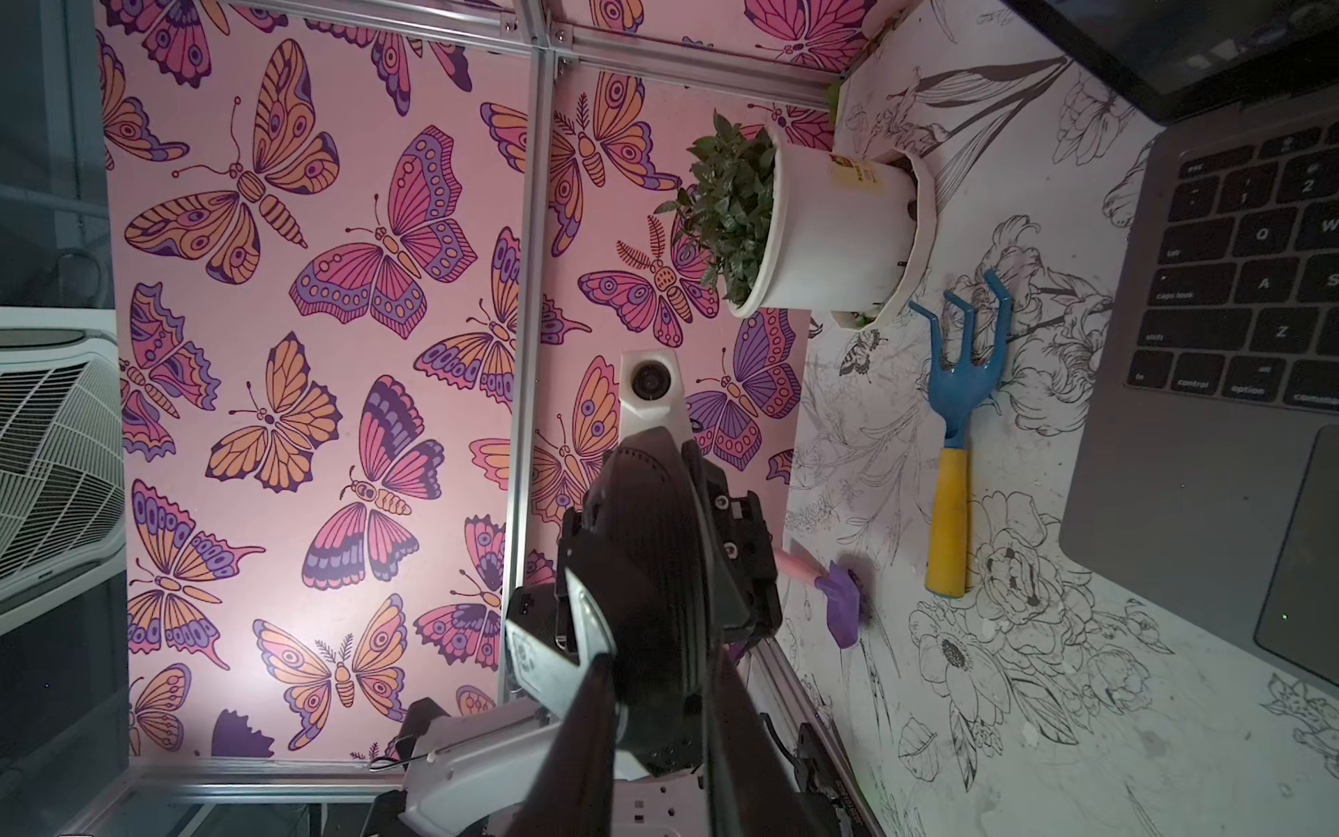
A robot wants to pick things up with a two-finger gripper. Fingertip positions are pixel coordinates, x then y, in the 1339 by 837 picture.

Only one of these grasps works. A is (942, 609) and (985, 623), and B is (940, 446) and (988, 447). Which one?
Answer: B

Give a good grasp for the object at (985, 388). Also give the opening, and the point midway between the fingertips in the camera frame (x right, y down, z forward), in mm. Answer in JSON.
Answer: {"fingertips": [[935, 458], [995, 463]], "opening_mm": 59, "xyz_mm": [229, 35, 351]}

